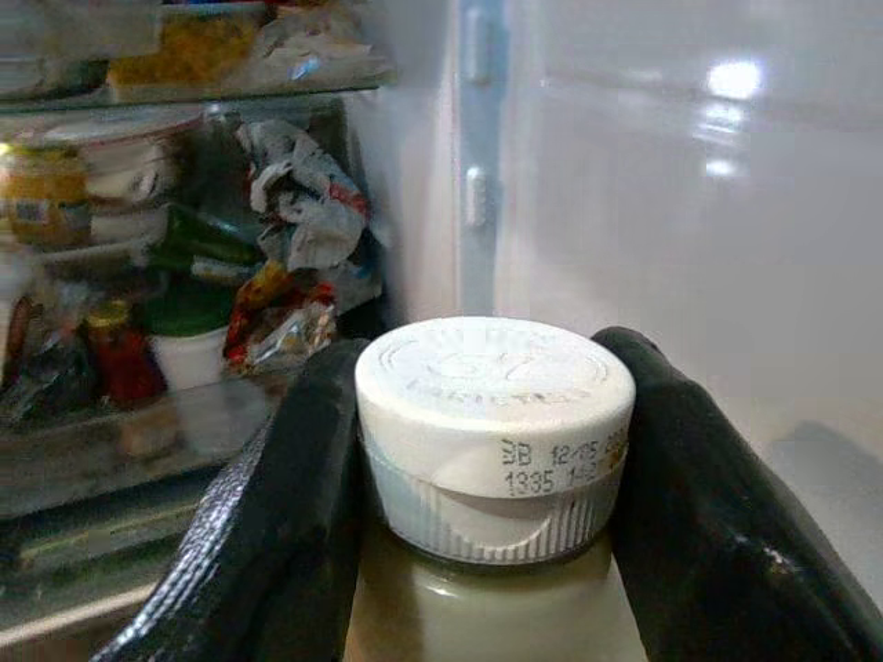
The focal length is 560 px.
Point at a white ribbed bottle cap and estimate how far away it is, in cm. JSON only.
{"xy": [495, 432], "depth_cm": 5.8}
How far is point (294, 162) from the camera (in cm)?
51.6
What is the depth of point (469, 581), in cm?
6.5
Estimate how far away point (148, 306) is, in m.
0.520
